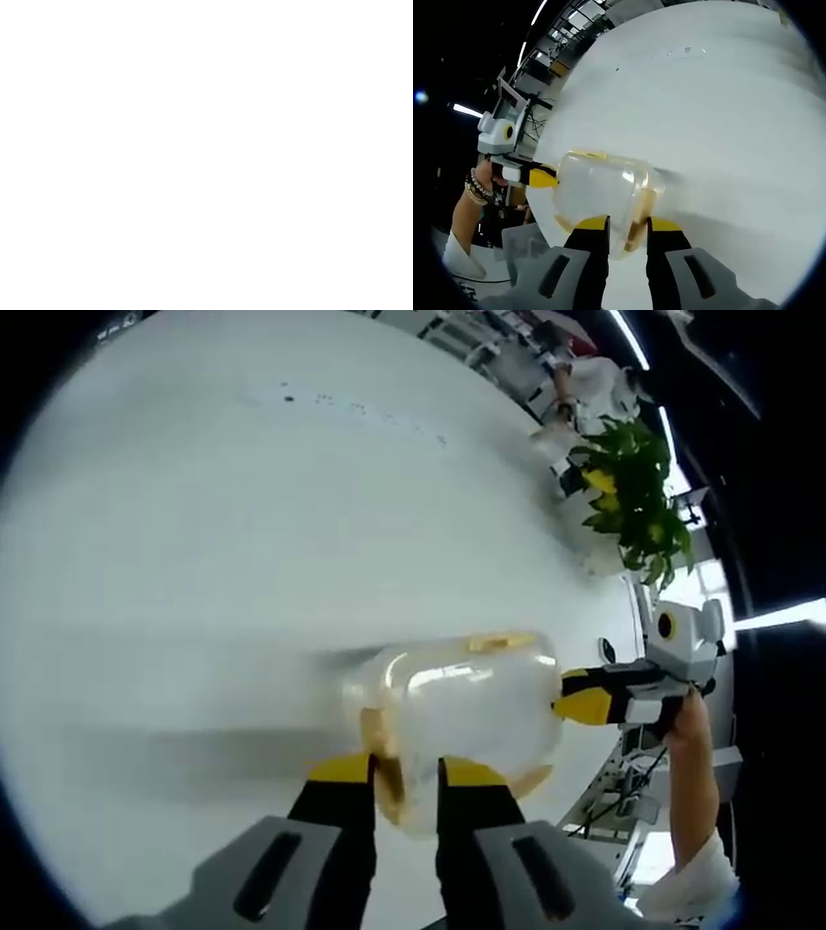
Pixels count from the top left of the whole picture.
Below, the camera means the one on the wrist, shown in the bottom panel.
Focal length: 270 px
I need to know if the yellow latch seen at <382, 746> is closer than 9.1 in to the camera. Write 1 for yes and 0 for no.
1
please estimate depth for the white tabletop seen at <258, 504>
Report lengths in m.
~0.163 m
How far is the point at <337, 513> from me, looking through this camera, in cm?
~19.7 cm
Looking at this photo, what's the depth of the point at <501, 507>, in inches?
~13.3 in
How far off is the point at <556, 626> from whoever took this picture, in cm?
~35.8 cm
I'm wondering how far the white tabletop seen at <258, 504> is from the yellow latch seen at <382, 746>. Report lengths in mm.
~182 mm
